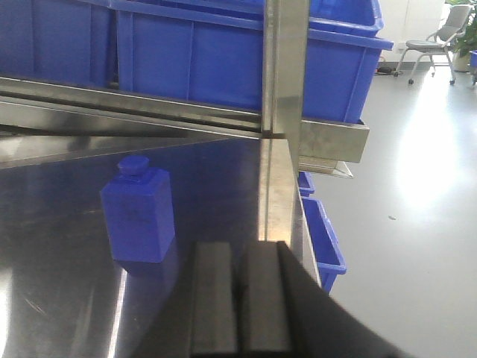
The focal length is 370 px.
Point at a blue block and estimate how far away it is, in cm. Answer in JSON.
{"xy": [136, 198], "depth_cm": 29.3}
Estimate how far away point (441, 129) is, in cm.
264.5
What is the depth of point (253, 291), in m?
0.091
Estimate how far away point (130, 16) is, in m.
0.597
